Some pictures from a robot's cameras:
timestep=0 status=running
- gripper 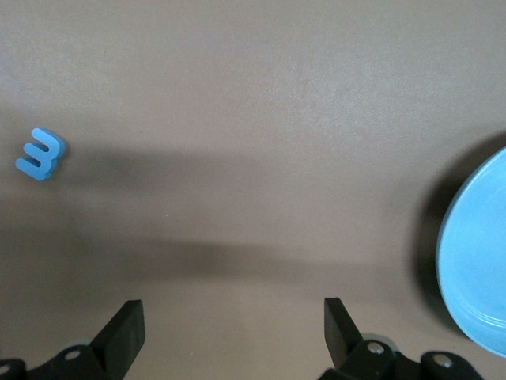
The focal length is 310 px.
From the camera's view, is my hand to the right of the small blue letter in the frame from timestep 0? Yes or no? yes
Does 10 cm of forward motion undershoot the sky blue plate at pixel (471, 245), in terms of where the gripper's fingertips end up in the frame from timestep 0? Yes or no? no
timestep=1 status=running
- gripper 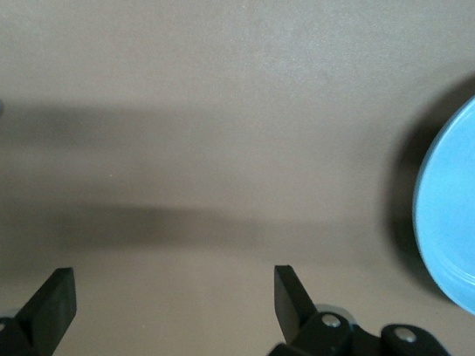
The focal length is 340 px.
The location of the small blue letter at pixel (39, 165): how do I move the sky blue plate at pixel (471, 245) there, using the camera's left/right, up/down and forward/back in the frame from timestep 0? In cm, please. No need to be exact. 35 cm left; 6 cm up; 1 cm back
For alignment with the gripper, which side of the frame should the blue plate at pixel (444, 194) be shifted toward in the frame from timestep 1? left
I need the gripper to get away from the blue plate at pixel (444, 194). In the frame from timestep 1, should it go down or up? down
